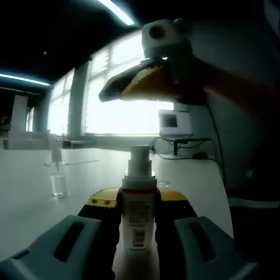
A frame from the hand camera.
What depth would a depth sensor at the camera report for the pump bottle seen at (138, 200)? No need to be exact.
Answer: It's about 3 inches away.
How far does the camera sit from the spot at pixel (59, 208)? No need to be exact.
Answer: Somewhere near 6 inches.
Looking at this photo, what's the depth of the cover seen at (57, 150)? No need to be exact.
Answer: The camera is 8 inches from the cover seen at (57, 150).
